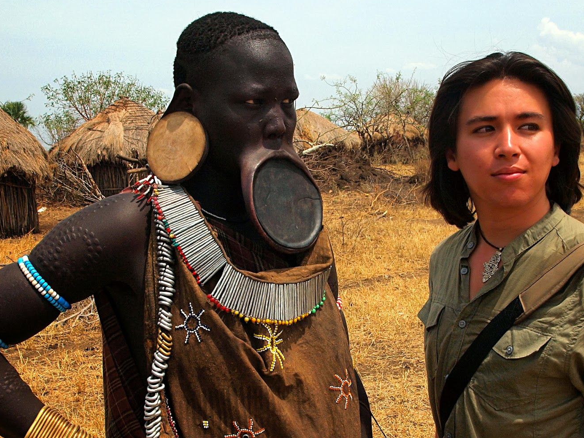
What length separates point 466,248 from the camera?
1.51 metres

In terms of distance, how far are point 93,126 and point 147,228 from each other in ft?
42.9

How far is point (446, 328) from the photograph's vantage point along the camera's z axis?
143 centimetres

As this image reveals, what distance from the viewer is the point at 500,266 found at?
1320 mm

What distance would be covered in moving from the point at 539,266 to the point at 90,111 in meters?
23.2

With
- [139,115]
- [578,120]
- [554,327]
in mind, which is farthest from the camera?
[139,115]

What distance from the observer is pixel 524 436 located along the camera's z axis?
120 centimetres

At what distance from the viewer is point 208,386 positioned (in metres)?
1.20

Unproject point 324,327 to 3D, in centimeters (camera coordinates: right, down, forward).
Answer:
(8, 28, 137)

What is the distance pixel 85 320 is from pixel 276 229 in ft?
14.1

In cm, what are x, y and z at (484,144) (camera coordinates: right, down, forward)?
(47, -18, 129)

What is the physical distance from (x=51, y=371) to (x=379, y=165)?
16607 millimetres

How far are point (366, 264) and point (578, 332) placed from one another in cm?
572

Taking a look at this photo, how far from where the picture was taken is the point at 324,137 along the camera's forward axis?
17803 mm

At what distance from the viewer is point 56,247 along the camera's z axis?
1149 millimetres

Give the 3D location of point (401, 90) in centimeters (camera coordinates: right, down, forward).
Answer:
(448, -525, 2164)

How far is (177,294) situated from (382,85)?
22.5 m

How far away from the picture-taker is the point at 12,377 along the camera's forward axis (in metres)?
1.15

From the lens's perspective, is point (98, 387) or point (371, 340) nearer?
point (98, 387)

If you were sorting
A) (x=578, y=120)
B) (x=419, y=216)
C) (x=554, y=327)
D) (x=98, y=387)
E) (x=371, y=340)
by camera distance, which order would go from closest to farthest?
(x=554, y=327), (x=578, y=120), (x=98, y=387), (x=371, y=340), (x=419, y=216)

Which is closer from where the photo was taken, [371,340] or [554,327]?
[554,327]

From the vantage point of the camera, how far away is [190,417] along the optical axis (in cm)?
120

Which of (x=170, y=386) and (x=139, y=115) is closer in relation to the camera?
(x=170, y=386)
